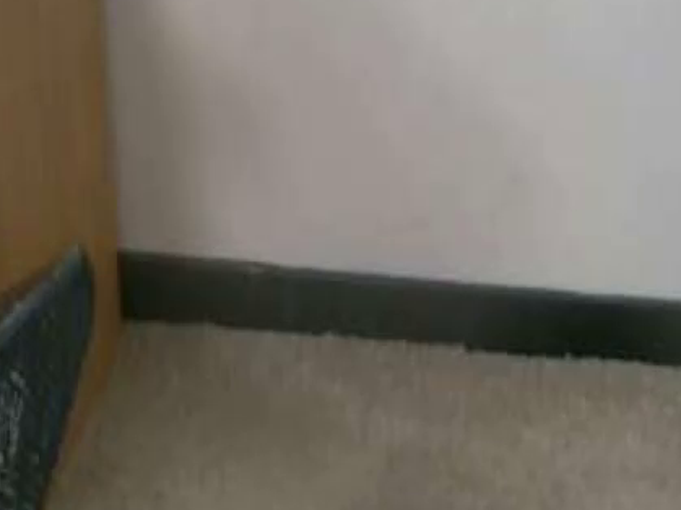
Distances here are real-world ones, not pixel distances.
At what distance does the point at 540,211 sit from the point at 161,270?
0.34 metres

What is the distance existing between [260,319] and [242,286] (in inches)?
1.14

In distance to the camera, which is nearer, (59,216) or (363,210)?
(59,216)

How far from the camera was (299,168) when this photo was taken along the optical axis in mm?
693

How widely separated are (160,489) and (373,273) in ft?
0.79

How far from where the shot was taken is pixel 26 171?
1.715 ft

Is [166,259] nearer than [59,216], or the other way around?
[59,216]

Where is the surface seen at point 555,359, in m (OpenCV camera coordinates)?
(0.201, 0.074, 0.737)

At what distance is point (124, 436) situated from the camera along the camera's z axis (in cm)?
64.1

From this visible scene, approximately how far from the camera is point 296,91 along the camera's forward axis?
66.6cm

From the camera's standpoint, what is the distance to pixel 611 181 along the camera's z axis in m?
0.68

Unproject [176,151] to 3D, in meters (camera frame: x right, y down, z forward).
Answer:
(-0.144, -0.068, 0.694)

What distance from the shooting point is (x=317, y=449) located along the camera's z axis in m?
0.64

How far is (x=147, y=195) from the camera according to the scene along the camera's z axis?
0.71 metres

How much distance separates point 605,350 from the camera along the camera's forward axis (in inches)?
28.95

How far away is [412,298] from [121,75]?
0.967 feet

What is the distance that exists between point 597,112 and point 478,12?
4.79 inches

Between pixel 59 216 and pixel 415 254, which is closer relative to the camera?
pixel 59 216

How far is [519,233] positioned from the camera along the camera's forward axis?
70.6 centimetres

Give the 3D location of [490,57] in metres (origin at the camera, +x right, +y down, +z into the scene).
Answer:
(0.122, -0.121, 0.645)

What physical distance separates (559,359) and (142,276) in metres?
0.39
